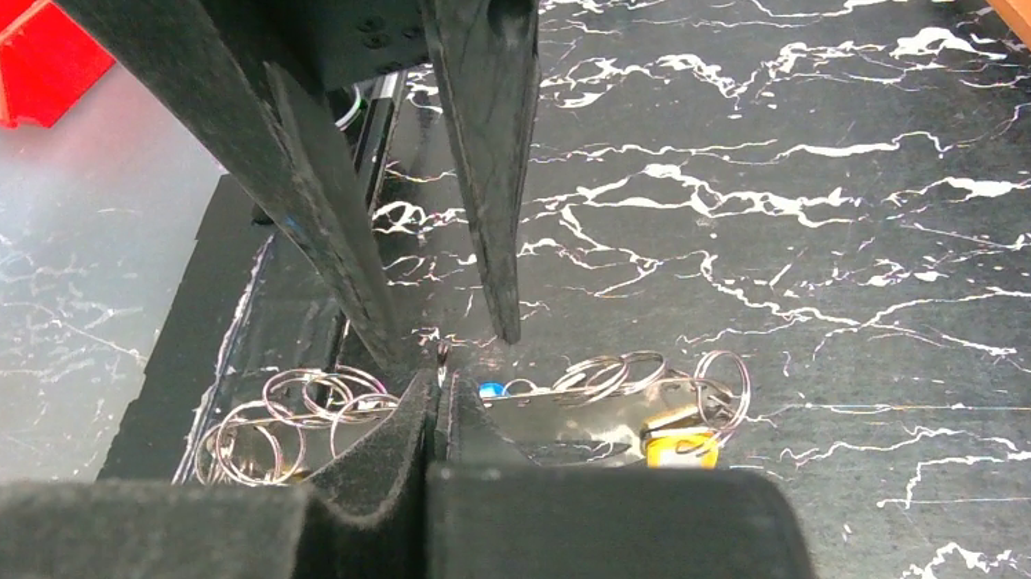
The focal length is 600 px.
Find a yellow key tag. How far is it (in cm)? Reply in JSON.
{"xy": [681, 450], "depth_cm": 26.5}
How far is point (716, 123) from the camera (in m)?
0.376
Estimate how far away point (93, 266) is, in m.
0.430
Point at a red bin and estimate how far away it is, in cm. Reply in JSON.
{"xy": [11, 61], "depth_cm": 50.2}
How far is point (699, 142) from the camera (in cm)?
37.0
